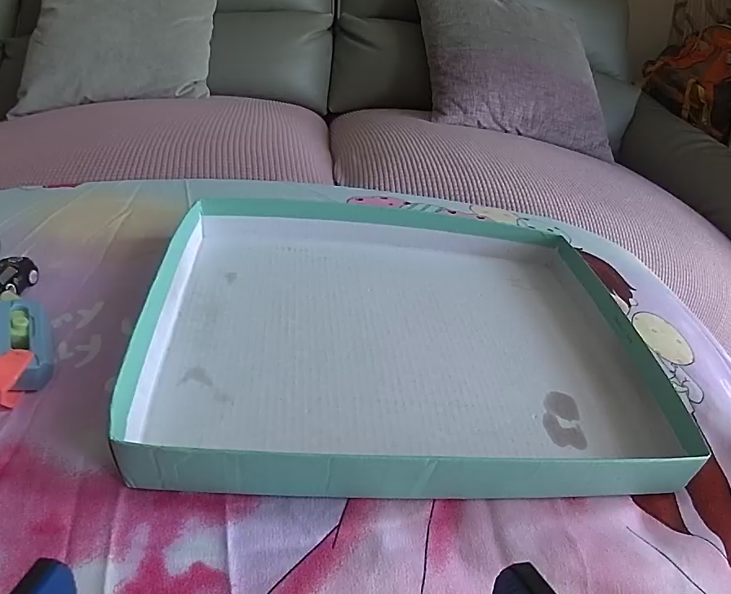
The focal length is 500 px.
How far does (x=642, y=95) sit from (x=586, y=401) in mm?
1265

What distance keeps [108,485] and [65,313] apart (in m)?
0.146

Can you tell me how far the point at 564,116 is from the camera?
0.938 m

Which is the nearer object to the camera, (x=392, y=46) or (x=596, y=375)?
(x=596, y=375)

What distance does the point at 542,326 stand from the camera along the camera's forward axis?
329mm

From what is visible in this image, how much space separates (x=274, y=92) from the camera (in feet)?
3.274

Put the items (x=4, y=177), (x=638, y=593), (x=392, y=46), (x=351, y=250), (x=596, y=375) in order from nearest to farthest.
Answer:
1. (x=638, y=593)
2. (x=596, y=375)
3. (x=351, y=250)
4. (x=4, y=177)
5. (x=392, y=46)

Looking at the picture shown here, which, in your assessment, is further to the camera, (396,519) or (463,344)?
(463,344)

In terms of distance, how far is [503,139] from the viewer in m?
0.855

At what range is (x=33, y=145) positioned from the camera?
1.997 ft

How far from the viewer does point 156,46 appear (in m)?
0.829

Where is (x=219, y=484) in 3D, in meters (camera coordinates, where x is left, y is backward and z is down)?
(0.057, -0.181, 0.073)

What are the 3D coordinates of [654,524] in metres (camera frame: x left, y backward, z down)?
(-0.155, -0.209, 0.103)

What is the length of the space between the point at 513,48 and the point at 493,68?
8.7 cm

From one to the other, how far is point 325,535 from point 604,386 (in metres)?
0.202

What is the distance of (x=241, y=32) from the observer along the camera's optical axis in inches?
37.78

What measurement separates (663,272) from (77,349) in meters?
0.703

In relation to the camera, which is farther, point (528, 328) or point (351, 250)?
point (351, 250)

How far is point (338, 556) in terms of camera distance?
0.562ft

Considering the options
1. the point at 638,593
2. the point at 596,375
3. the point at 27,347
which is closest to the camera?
the point at 638,593

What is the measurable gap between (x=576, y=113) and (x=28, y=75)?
3.579 ft

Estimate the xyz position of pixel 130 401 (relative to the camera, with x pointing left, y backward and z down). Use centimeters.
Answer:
(10.3, -19.9, 4.3)

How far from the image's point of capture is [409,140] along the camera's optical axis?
73.4 centimetres
